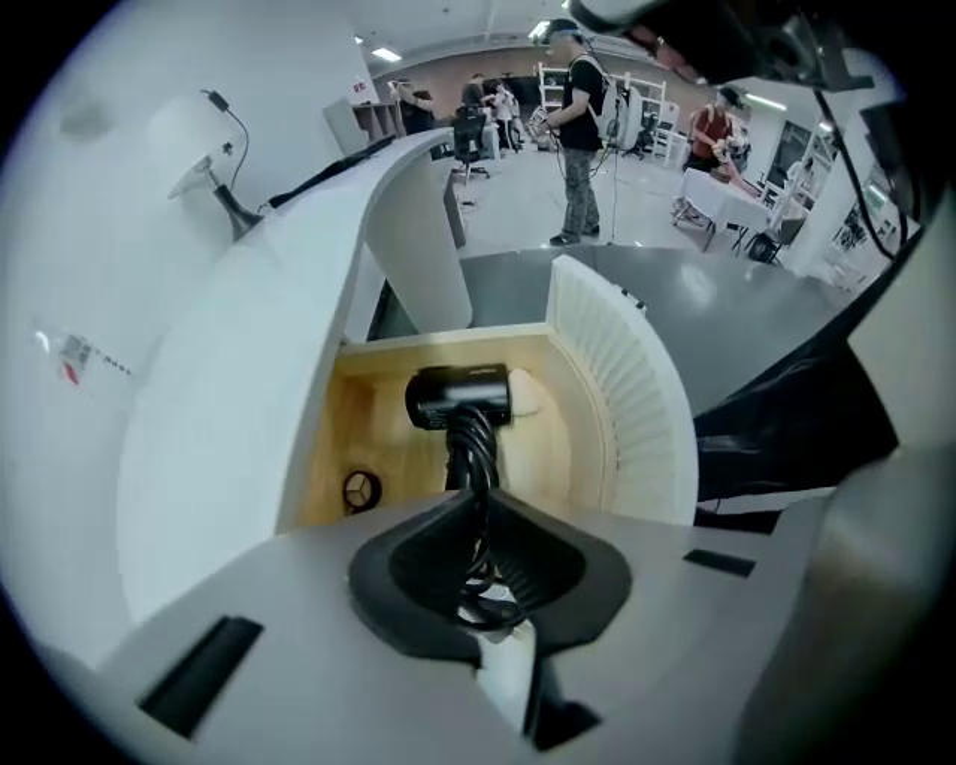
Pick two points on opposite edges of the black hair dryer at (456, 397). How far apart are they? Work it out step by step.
Real span ≈ 11.4 cm
Endpoints: (405, 400), (509, 394)
Span in the image = √((509 - 405)² + (400 - 394)²) = 104 px
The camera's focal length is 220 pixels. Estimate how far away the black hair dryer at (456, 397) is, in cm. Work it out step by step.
Distance from the camera = focal length · real span / span in the image = 220 · 11.4 / 104 = 24.1 cm
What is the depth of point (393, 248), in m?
0.591
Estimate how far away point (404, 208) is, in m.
0.495
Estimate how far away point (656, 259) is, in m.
1.026
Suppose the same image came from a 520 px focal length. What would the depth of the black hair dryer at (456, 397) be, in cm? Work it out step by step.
Distance from the camera = focal length · real span / span in the image = 520 · 11.4 / 104 = 57.0 cm
